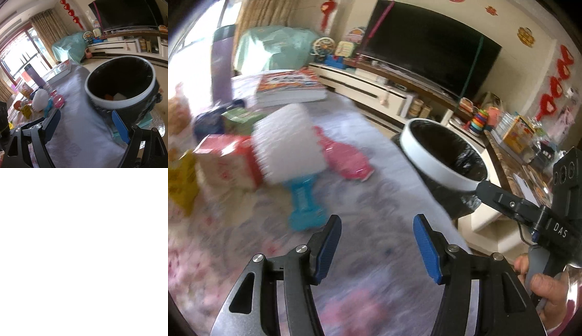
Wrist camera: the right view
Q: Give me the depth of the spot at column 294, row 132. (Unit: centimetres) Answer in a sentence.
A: The spot at column 294, row 132 has a depth from the camera of 10.8 centimetres.
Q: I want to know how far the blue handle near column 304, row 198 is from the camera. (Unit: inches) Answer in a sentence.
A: The z-distance from the camera to the blue handle near column 304, row 198 is 5.4 inches.
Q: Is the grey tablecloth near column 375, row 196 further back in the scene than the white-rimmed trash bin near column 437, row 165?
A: nope
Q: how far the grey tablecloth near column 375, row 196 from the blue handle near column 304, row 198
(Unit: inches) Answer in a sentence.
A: The estimated distance from the blue handle near column 304, row 198 to the grey tablecloth near column 375, row 196 is 2.9 inches.
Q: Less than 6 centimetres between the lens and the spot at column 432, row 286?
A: nope
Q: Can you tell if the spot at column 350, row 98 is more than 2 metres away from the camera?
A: nope
